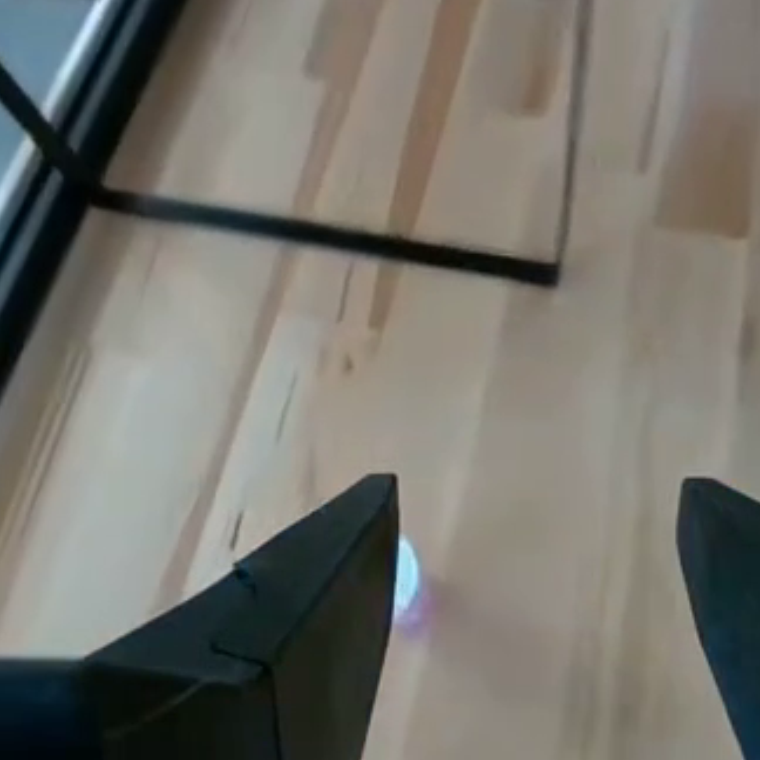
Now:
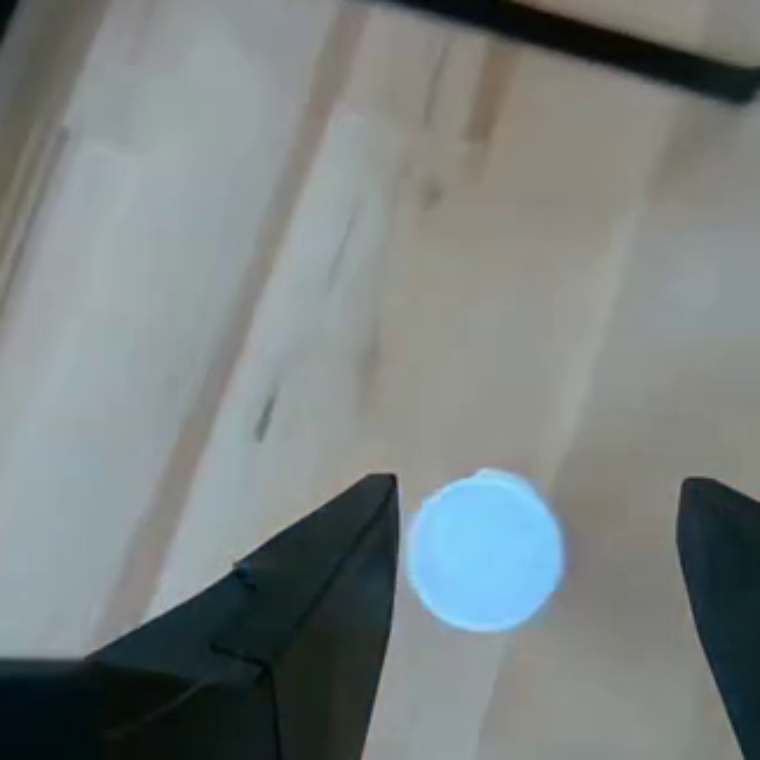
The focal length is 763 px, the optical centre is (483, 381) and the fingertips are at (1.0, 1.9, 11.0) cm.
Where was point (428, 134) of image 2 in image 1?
[341, 327]
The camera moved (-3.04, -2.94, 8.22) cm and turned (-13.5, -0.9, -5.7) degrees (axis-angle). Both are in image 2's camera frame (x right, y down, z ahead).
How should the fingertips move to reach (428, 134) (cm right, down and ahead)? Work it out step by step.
Same point in image 1: (341, 327)
Lens distortion: small
With the camera's turn undone = (341, 327) rotated by (13.5, 0.9, 5.7) degrees = (362, 126)
Disparity in x = 362 - 428 = -66 px
Pixels from centre = 362 - 483 = -121 px
Depth = (focal length * move right - pixels from centre * move ahead) / disparity = (763 * (-3.04) - (-121) * 8.22) / (-66) = (-2319.52 - (-994.62)) / (-66) = -1324.9 / (-66) = 20.1 cm
Right of the camera = (x - centre x) * depth / focal length = (428 - 483) * 20.1 / 763 = -1.4 cm
Down from the camera = (y - centre y) * depth / focal length = (134 - 381) * 20.1 / 763 = -6.5 cm
Offset = (right, down, depth) - fingertips = (-1.4, -6.5, 20.1) - (1.0, 1.9, 11.0) = (-2.4, -8.4, 9.1) cm
Between the fingers? no
